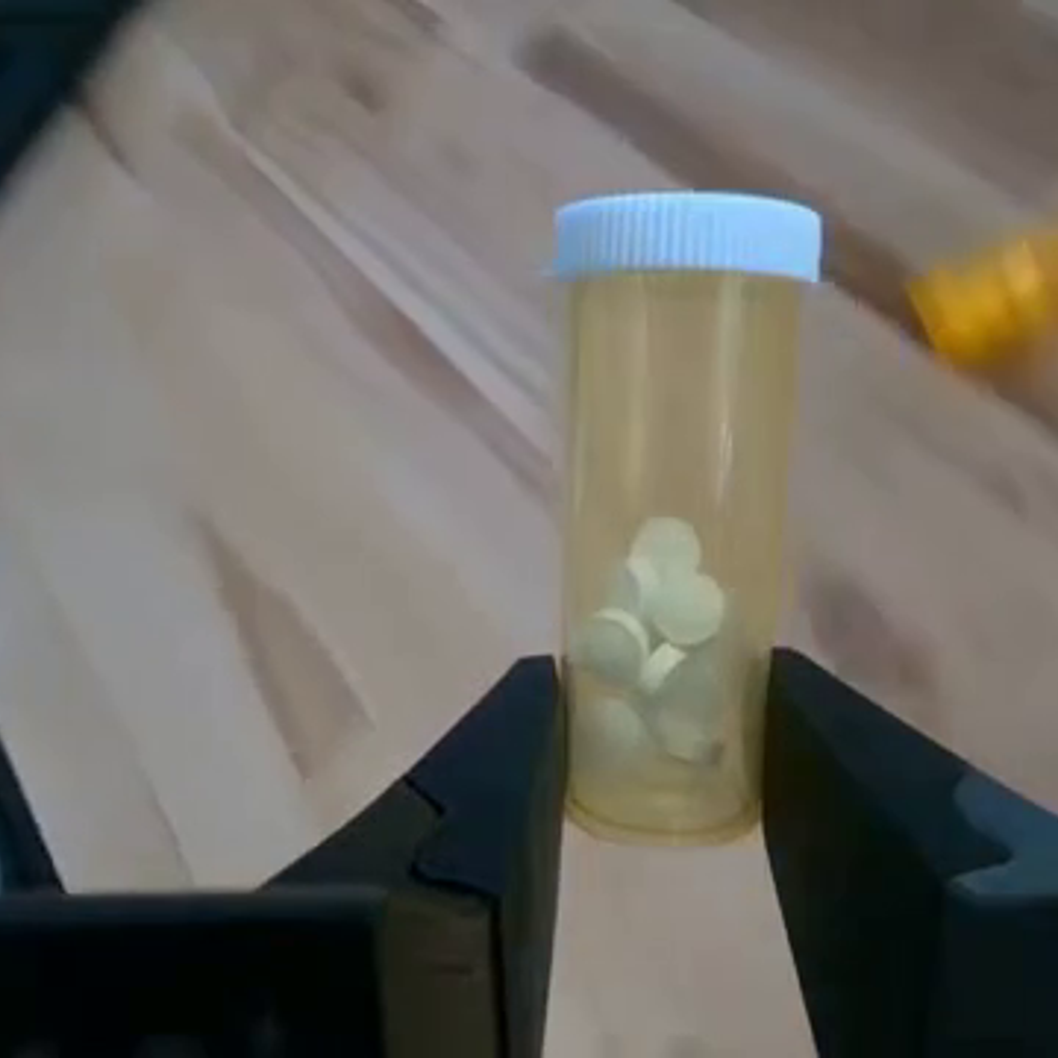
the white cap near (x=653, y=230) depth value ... 9 cm
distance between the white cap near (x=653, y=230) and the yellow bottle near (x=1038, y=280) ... 17 cm
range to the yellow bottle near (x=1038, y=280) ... 22 cm
